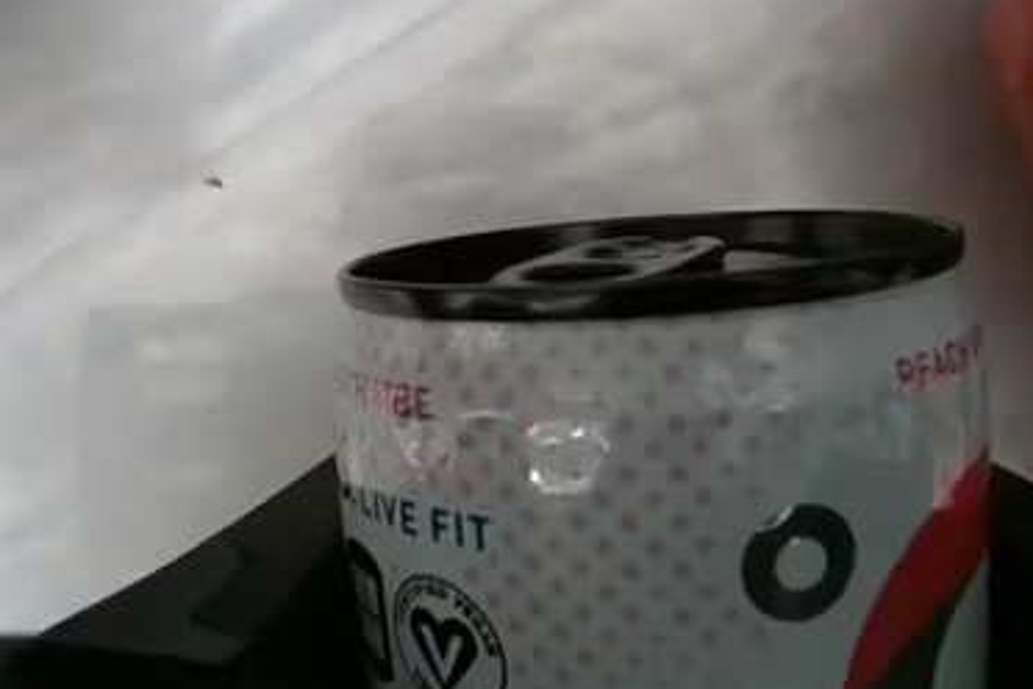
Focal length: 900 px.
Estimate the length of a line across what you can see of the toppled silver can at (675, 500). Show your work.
True size ≈ 4.9 cm
Opposite edges: (340, 500), (987, 500)
Apparent size = 987 - 340 = 647 px
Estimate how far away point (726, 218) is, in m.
0.100
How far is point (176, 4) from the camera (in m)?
0.107
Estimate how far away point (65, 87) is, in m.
0.107
